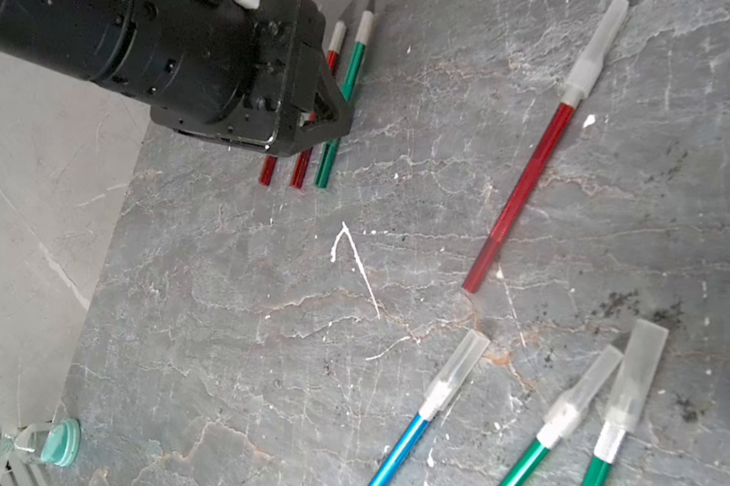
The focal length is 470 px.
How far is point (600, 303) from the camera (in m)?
0.20
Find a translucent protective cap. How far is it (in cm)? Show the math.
Location: (644, 350)
Edges: (617, 427), (653, 324)
Size in the image = sqrt((653 - 617)^2 + (427 - 324)^2) = 109 px
Actual size ≈ 4.0 cm
Depth = focal length * actual size / size in the image = 470 * 4.0 / 109 = 17.2 cm
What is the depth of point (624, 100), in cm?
21.1
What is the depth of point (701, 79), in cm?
19.4
